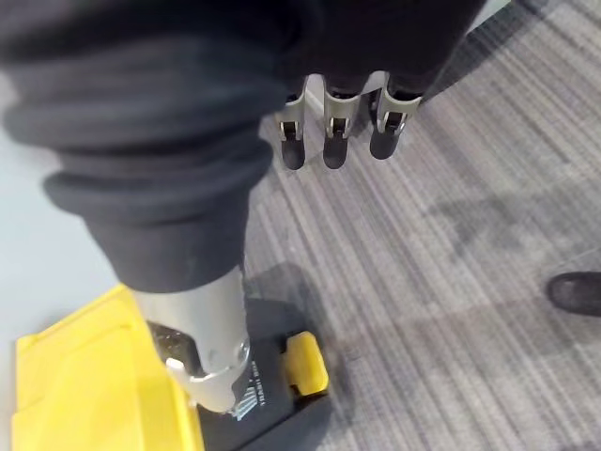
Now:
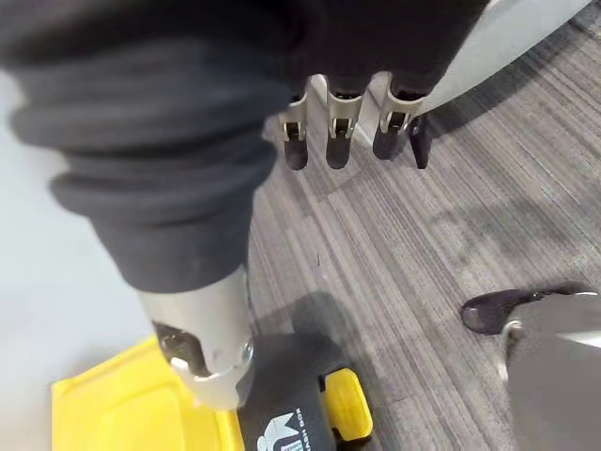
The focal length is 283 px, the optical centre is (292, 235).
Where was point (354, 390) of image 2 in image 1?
[313, 351]
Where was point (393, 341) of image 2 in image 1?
[352, 308]
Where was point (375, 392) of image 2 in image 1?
[333, 353]
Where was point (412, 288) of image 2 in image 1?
[370, 257]
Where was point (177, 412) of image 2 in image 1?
[129, 348]
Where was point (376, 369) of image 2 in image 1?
[335, 333]
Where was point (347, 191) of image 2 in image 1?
[315, 166]
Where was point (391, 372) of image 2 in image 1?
[349, 335]
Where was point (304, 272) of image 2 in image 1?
[273, 245]
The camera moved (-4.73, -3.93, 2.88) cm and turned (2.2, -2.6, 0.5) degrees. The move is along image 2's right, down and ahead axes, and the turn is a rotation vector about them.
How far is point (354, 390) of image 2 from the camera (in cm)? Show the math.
Match in image 1: (313, 351)
Lens distortion: small
With the camera's turn undone = (313, 351) rotated by (-2.2, 2.6, -0.5) degrees = (328, 364)
Parallax in x = 328 - 354 = -26 px
Pixels from centre = 328 - 292 = 36 px
Depth = (focal length * move right - pixels from centre * move ahead) / parallax = (283 * (-4.73) - 36 * 2.88) / (-26) = (-1338.59 - 103.68) / (-26) = -1442.27 / (-26) = 55.5 cm
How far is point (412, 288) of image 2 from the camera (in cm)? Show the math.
Match in image 1: (370, 257)
Lens distortion: small
With the camera's turn undone = (370, 257) rotated by (-2.2, 2.6, -0.5) degrees = (385, 268)
Parallax in x = 385 - 412 = -27 px
Pixels from centre = 385 - 292 = 93 px
Depth = (focal length * move right - pixels from centre * move ahead) / parallax = (283 * (-4.73) - 93 * 2.88) / (-27) = (-1338.59 - 267.84) / (-27) = -1606.43 / (-27) = 59.5 cm
